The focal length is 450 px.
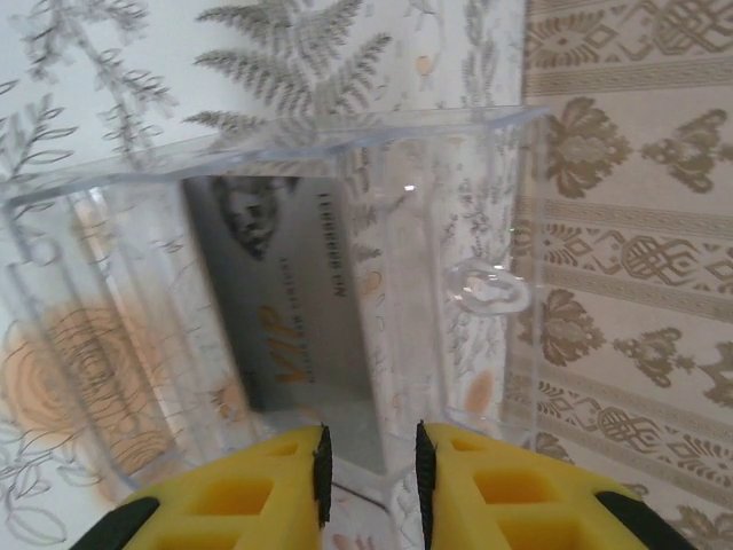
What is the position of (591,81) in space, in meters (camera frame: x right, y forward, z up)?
(0.147, 0.294, 0.128)

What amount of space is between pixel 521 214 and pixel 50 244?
1.043 ft

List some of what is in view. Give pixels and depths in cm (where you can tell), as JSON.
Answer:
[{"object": "clear plastic tray", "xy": [345, 128]}, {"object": "dark grey credit card", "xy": [288, 298], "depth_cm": 11.5}]

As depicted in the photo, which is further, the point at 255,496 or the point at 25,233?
the point at 25,233

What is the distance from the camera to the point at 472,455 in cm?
7.4

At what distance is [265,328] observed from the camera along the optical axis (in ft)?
0.416

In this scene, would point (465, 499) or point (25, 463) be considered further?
point (25, 463)

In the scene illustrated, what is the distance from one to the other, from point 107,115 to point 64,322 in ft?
0.198

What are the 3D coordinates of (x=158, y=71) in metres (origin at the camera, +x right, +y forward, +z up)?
(-0.063, 0.132, 0.060)

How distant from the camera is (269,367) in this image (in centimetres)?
13.5

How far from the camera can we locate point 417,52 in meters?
0.211

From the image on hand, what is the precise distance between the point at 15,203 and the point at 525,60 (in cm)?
31.9

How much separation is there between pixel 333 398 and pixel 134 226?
0.262 ft

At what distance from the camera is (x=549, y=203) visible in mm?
339

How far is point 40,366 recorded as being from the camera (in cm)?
12.5

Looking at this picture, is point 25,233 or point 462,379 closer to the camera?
point 25,233

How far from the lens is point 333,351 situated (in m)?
0.115

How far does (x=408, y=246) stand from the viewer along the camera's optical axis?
0.236m
